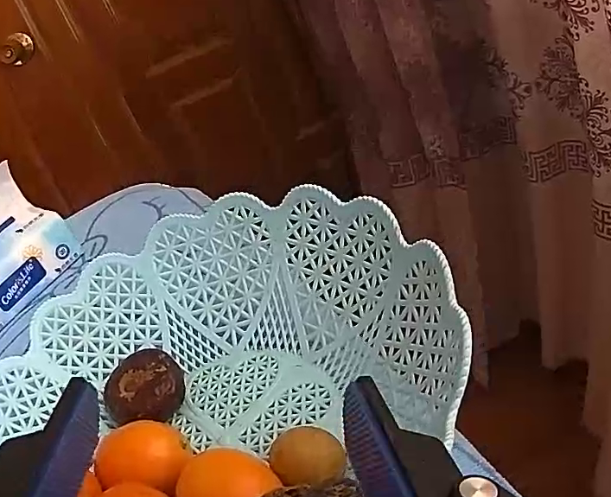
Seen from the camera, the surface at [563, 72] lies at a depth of 65 centimetres.
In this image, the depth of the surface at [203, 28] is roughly 104 centimetres.
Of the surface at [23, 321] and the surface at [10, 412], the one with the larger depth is the surface at [23, 321].
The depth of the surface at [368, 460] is 10 centimetres.
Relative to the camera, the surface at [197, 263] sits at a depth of 28 centimetres.
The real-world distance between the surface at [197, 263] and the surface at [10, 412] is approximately 12 centimetres.
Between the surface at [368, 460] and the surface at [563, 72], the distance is 71 centimetres.
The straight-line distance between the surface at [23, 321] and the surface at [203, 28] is 85 centimetres.
